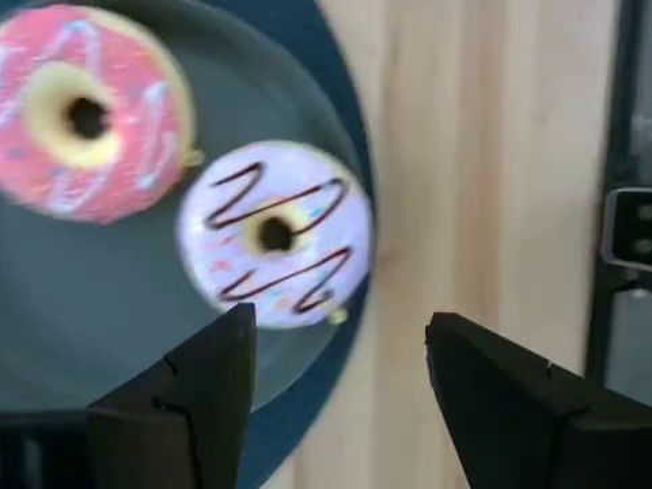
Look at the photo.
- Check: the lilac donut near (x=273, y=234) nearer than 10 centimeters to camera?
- no
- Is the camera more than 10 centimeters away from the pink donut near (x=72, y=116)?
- yes
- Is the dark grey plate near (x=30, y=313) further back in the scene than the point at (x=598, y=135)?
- no
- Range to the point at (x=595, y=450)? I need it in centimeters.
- approximately 6 centimeters
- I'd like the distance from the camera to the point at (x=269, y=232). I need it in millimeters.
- approximately 185 millimeters
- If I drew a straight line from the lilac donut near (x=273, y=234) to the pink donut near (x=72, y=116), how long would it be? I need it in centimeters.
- approximately 9 centimeters
